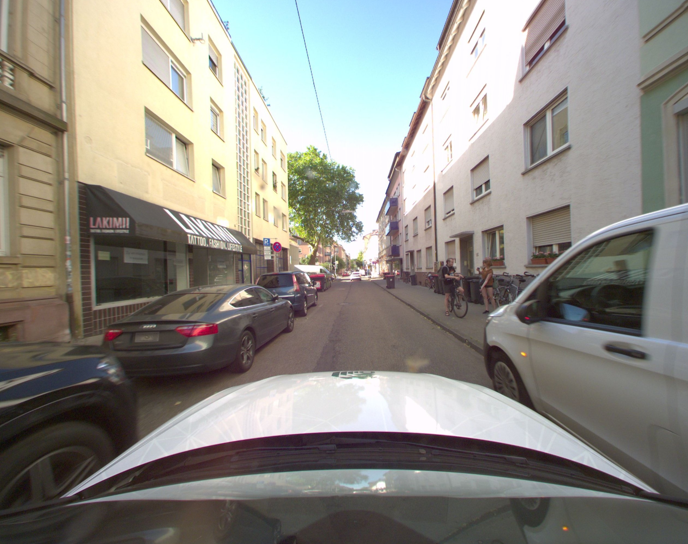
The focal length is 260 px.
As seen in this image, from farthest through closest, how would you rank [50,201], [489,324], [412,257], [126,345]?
[412,257] > [50,201] > [126,345] > [489,324]

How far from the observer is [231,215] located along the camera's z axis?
1381cm

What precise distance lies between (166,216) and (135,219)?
168 cm

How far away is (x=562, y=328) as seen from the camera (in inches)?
74.5

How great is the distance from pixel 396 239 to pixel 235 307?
3069 centimetres

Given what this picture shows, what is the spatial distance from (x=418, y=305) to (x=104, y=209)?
10.1 meters

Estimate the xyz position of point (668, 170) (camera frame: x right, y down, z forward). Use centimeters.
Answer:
(529, -164, 419)

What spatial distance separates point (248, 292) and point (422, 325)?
15.6 feet

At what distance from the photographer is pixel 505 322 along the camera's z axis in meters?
2.66

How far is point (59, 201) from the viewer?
5.91 m

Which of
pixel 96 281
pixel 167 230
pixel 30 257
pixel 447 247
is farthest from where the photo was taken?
pixel 447 247

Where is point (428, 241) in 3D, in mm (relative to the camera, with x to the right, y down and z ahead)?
(5924, -2144, 18413)

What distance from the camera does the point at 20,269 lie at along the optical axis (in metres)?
5.22

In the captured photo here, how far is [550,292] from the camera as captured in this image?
221 centimetres

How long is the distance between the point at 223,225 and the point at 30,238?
307 inches

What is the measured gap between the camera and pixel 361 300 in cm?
1383

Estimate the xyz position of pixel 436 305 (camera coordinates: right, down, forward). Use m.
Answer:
(3.60, 1.28, 10.26)

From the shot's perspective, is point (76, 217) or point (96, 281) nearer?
point (76, 217)

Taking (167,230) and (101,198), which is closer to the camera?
(101,198)

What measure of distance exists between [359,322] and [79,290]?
6843 mm

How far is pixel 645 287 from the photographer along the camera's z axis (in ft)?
4.48

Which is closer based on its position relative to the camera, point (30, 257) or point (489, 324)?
point (489, 324)

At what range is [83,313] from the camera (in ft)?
20.7
